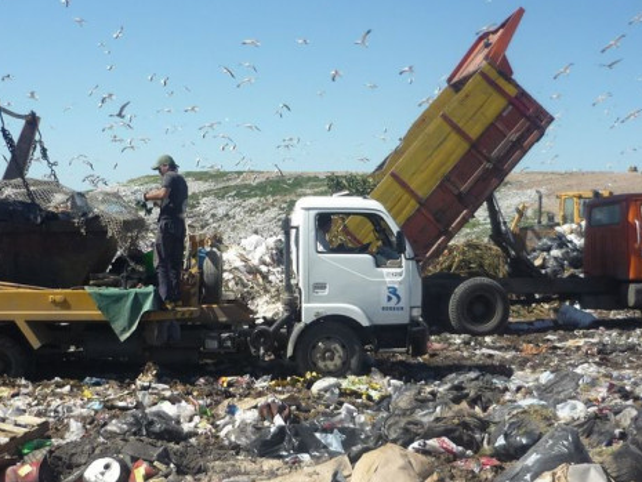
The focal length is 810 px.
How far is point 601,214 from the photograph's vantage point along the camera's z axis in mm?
11963

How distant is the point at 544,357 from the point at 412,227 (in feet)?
8.58

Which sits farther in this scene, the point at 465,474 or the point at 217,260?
the point at 217,260

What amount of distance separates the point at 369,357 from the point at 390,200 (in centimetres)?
324

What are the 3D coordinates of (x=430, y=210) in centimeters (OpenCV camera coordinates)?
(150, -42, 1127)

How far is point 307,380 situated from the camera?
7.71 meters

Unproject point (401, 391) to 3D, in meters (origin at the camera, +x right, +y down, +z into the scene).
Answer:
(0.68, 1.29, 6.98)

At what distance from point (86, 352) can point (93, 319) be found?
449mm

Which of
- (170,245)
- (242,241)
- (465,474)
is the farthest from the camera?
(242,241)

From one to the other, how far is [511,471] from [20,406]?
412 centimetres

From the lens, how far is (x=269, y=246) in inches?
587

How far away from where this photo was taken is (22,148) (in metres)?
8.38

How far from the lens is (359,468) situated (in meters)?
4.97

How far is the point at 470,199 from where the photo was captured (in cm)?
1137

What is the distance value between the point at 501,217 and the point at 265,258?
14.5 feet

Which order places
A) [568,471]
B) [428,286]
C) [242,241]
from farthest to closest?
[242,241], [428,286], [568,471]

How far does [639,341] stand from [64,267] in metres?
7.10

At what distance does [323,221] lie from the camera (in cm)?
793

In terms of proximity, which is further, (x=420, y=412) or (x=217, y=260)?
(x=217, y=260)

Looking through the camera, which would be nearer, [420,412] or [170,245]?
[420,412]

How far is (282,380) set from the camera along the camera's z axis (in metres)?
7.79

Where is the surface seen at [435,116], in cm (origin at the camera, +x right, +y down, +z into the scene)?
(160, -174, 1147)

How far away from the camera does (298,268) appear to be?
7881mm
